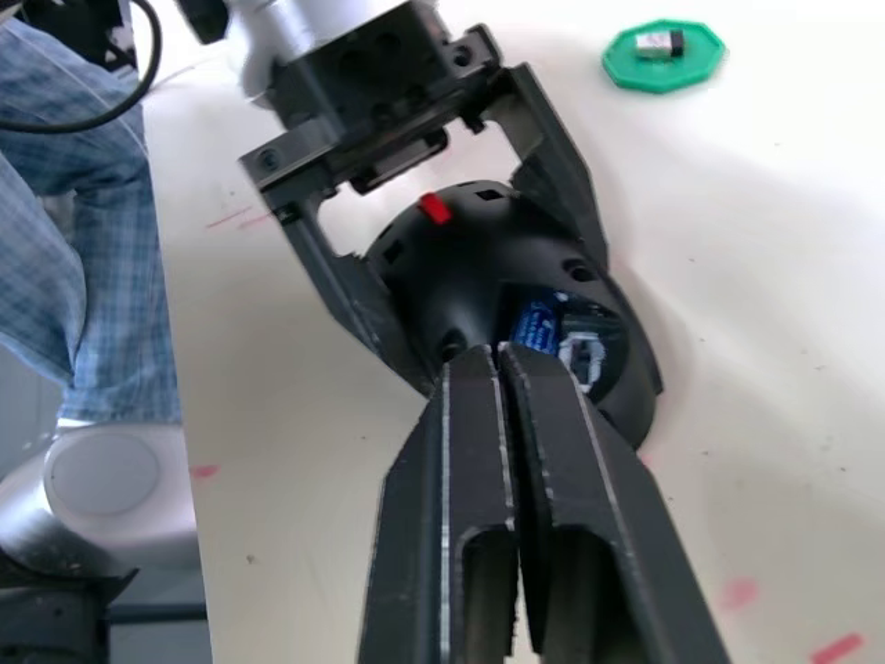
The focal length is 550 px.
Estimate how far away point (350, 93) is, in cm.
13.9
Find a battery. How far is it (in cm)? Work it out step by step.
Position in the image: (535, 331)
Edge pixels: (518, 318), (557, 332)
Apparent size = √((557 − 518)² + (332 − 318)²) = 41 px
Actual size ≈ 1.1 cm
Distance = focal length × actual size / apparent size = 550 × 1.1 / 41 = 14.8 cm
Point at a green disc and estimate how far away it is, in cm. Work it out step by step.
Position in the image: (658, 76)
Edge pixels: (608, 73), (718, 38)
Apparent size = √((718 − 608)² + (73 − 38)²) = 115 px
Actual size ≈ 4.5 cm
Distance = focal length × actual size / apparent size = 550 × 4.5 / 115 = 21.5 cm
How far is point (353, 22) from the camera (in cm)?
13.9
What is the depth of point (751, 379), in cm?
14.6
